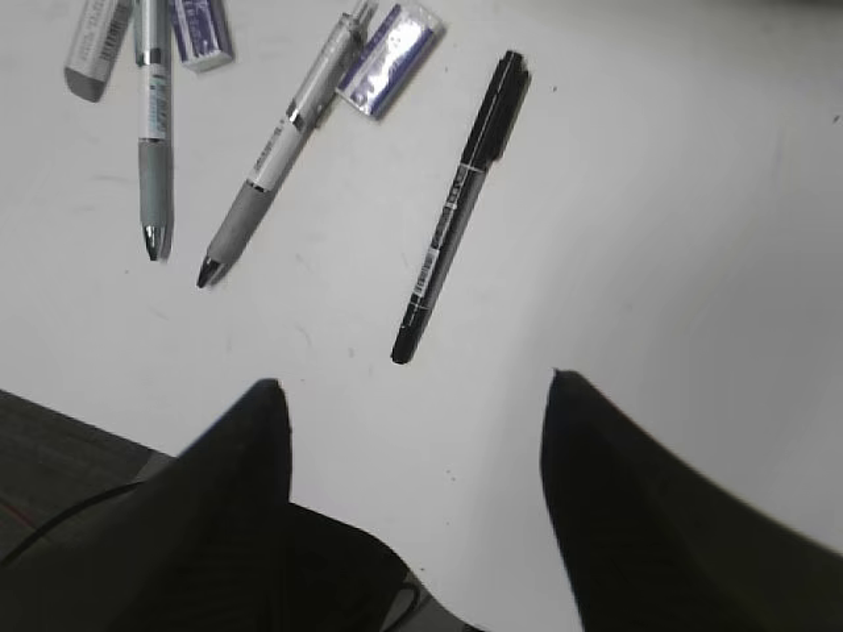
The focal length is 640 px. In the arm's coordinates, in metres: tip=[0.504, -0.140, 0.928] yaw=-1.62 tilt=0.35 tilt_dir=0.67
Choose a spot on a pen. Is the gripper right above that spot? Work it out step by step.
Pen: pixel (498, 111)
Where the gripper would land: (497, 293)
Error right in the image ≈ -0.002 m
Error up in the image ≈ 0.073 m
Image right, in the arm's axes = (cos(yaw), sin(yaw)) = (cos(-1.62), sin(-1.62)) = (-0.049, -0.999)
Image up, in the arm's axes = (-sin(yaw), cos(yaw)) = (0.999, -0.049)
Move = error right × image right + error up × image up = -0.002 × (-0.049, -0.999) + 0.073 × (0.999, -0.049) = (0.073, -0.002) m
New position = tip + move = (0.504, -0.140) + (0.073, -0.002) = (0.577, -0.142) m
Distance to move = √(0.073² + (-0.002)²) = 0.073 m
Lined up (within 0.02 m)? 0.073 ≥ 0.02, so no
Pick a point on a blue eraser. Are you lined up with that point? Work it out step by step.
Blue eraser: pixel (200, 26)
Where the gripper would land: (497, 293)
Error right in the image ≈ -0.128 m
Error up in the image ≈ 0.110 m
Image right, in the arm's axes = (cos(yaw), sin(yaw)) = (cos(-1.62), sin(-1.62)) = (-0.049, -0.999)
Image up, in the arm's axes = (-sin(yaw), cos(yaw)) = (0.999, -0.049)
Move = error right × image right + error up × image up = -0.128 × (-0.049, -0.999) + 0.110 × (0.999, -0.049) = (0.116, 0.122) m
New position = tip + move = (0.504, -0.140) + (0.116, 0.122) = (0.620, -0.018) m
Distance to move = √(0.116² + 0.122²) = 0.168 m
Lined up (within 0.02 m)? 0.168 ≥ 0.02, so no
